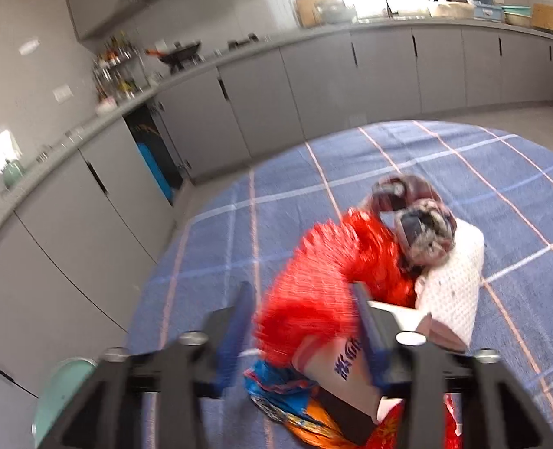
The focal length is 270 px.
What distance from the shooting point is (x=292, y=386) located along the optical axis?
0.128 meters

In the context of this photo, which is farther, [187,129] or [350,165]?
[187,129]

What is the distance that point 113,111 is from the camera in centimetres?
100.6

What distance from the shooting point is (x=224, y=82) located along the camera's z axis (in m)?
1.426

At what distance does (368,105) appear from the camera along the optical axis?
1540 mm

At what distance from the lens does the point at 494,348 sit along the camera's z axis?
12.0 cm

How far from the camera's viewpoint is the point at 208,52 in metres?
1.719

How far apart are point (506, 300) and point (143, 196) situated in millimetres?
1354

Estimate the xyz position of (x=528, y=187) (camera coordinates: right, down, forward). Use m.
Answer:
(0.283, -0.043, 0.200)

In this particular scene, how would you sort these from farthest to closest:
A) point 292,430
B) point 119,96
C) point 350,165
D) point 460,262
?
point 119,96 > point 350,165 > point 460,262 > point 292,430

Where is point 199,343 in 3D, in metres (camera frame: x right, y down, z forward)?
(-0.024, 0.037, 0.075)

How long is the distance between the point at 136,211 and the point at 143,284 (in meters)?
0.331

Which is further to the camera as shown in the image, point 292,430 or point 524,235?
point 524,235

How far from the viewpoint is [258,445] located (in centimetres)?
12.6

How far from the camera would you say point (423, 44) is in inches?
48.70

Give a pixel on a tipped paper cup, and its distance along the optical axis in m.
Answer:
(343, 371), 0.106 m

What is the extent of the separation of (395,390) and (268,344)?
0.187 feet

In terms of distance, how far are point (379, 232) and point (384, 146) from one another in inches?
8.68
